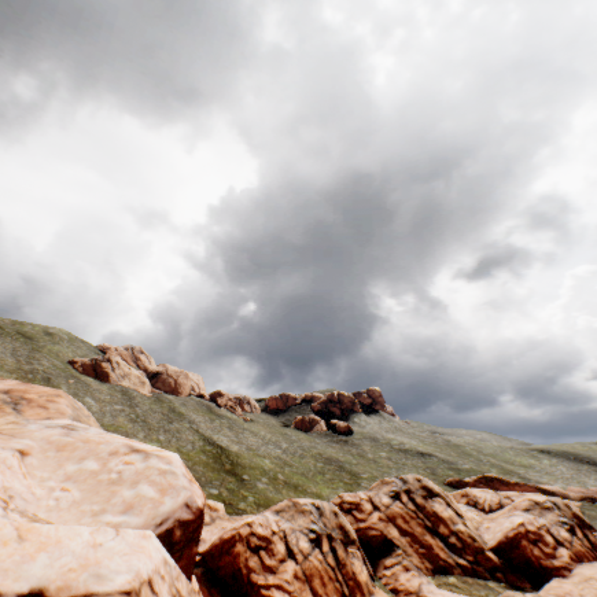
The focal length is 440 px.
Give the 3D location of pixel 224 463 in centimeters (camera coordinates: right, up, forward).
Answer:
(-1084, -2334, 6247)

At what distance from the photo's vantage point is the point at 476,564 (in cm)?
4443

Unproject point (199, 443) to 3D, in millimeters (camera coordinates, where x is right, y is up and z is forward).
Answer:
(-15712, -22614, 68080)

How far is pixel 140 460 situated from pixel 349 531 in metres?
29.4

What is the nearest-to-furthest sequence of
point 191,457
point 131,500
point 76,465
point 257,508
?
point 131,500, point 76,465, point 257,508, point 191,457

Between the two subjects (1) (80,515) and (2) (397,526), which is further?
(2) (397,526)

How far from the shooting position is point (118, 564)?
9673mm

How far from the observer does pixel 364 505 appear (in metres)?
48.1

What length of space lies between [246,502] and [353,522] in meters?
13.1

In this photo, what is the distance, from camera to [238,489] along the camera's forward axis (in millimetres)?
55287

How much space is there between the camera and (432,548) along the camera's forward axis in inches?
1765

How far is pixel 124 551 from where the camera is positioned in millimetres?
10137

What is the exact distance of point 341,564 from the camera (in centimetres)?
3605

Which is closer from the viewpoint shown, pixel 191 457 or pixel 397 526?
pixel 397 526

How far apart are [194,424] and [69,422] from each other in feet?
194

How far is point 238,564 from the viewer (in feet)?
104

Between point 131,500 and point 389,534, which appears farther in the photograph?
point 389,534

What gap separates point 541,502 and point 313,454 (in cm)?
3549

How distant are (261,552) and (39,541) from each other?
2777 cm

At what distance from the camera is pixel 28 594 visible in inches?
315

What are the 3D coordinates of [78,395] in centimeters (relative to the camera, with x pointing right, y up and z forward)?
(-3700, -1632, 7132)

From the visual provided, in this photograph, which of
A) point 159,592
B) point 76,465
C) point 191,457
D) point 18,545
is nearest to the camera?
point 18,545

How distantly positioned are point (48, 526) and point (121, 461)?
7.58m
